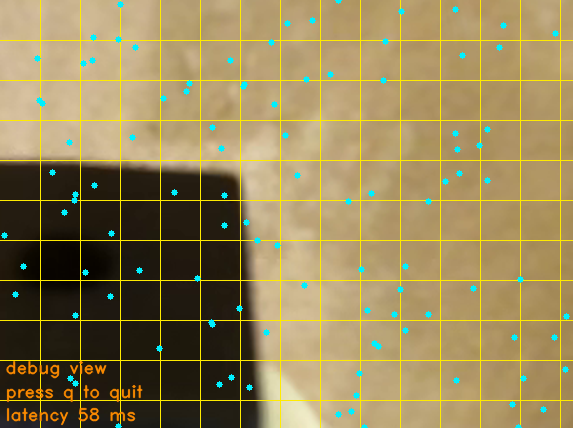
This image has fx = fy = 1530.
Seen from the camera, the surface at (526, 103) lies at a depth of 0.14m.
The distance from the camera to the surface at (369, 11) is 0.13m.
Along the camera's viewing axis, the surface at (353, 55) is 0.13m out.
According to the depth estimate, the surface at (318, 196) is 0.14m from the camera.
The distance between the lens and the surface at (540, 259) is 0.15m.
